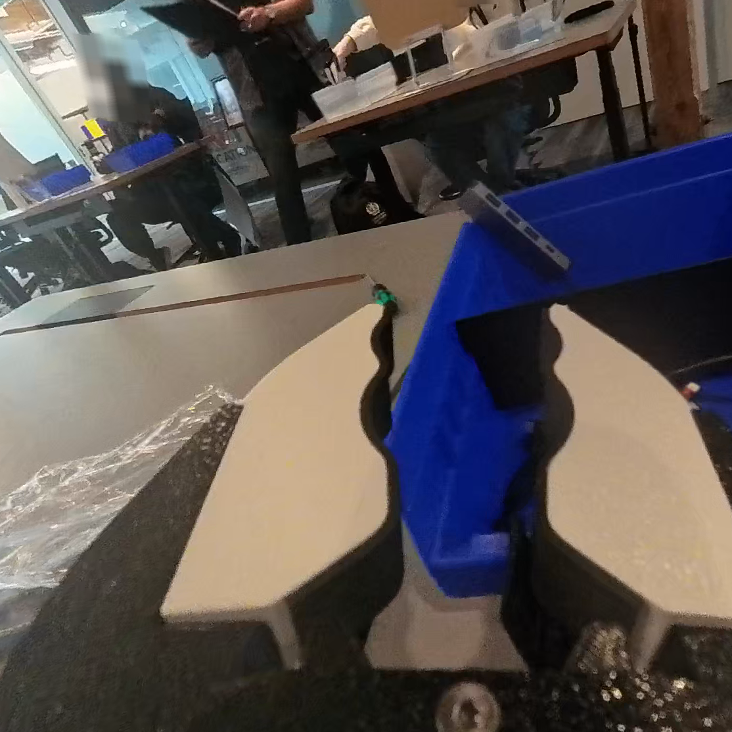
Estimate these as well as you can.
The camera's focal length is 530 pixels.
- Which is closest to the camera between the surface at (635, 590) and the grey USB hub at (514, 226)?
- the surface at (635, 590)
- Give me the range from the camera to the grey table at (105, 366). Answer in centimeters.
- 77.5 cm
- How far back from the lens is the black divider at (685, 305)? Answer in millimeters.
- 264 mm
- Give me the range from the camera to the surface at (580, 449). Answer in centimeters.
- 8.0 cm
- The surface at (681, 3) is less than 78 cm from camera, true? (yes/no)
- no
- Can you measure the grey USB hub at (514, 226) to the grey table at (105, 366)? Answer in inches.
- 23.7 in
